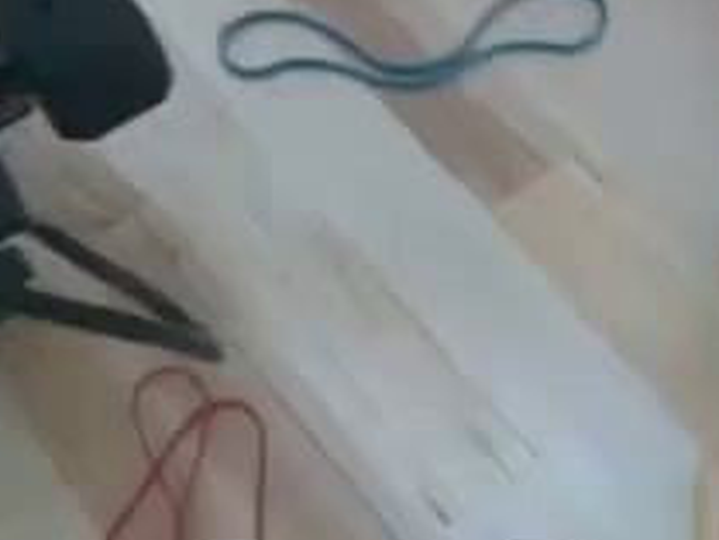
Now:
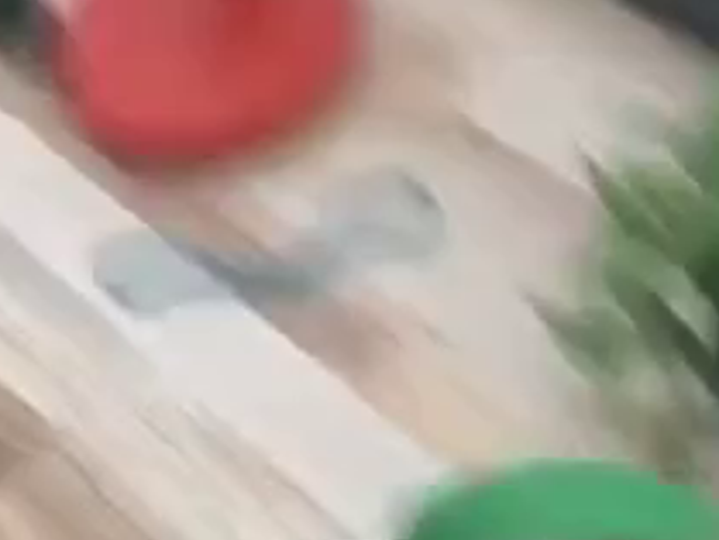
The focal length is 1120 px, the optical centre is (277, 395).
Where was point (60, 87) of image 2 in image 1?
out of view
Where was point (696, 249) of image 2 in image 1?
out of view
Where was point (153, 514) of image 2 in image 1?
[241, 311]
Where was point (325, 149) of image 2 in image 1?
out of view
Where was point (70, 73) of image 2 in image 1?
out of view
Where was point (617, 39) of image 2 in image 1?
out of view
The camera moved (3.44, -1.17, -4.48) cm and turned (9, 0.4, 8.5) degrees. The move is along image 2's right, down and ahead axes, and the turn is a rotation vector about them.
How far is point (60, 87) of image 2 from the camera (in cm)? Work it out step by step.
Same point in image 1: out of view, so can't triangulate
Estimated depth ≈ 52.6 cm
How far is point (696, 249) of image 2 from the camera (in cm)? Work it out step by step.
Same point in image 1: out of view, so can't triangulate
Estimated depth ≈ 29.6 cm
